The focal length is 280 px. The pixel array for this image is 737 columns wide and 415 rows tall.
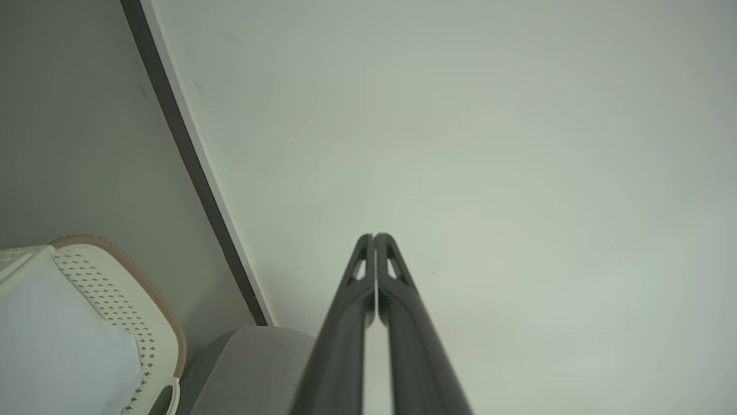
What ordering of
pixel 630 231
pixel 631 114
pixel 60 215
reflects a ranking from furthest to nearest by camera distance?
1. pixel 630 231
2. pixel 631 114
3. pixel 60 215

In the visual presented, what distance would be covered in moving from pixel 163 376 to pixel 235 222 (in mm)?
407

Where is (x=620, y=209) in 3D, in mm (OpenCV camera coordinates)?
(615, -27, 665)

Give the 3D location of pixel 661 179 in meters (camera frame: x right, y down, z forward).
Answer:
(0.675, -0.095, 0.615)

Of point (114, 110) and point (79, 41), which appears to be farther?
point (114, 110)

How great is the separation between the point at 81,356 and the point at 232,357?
28.3 cm

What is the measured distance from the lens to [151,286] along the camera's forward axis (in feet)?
1.291

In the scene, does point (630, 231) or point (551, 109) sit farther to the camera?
point (630, 231)

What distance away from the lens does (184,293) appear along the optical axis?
666 mm

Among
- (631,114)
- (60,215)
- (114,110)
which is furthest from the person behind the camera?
(631,114)

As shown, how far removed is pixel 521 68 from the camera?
1.731ft

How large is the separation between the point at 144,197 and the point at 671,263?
1311 mm

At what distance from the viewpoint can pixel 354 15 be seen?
49.9cm

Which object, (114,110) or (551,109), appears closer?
(114,110)

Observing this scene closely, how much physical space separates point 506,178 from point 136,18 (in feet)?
2.727

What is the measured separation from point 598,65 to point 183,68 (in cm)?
82.0

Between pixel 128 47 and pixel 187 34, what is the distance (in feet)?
0.392

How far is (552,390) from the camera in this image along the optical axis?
1106 millimetres

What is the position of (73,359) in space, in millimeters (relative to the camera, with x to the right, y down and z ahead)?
(-417, 197, 370)

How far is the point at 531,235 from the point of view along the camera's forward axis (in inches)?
28.56

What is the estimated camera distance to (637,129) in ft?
1.858

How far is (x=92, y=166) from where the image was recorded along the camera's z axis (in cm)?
45.8

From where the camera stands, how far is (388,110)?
1.915 ft
